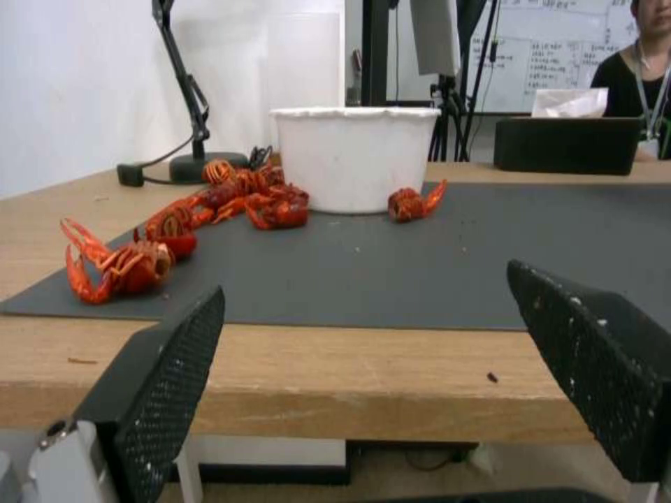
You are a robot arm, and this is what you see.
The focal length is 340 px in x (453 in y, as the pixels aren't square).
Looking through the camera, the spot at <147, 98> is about seven hundred sixty-two millimetres away.
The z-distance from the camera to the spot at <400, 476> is one thousand one hundred eight millimetres.
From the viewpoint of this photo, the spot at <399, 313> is two hundred twenty-three millimetres away.
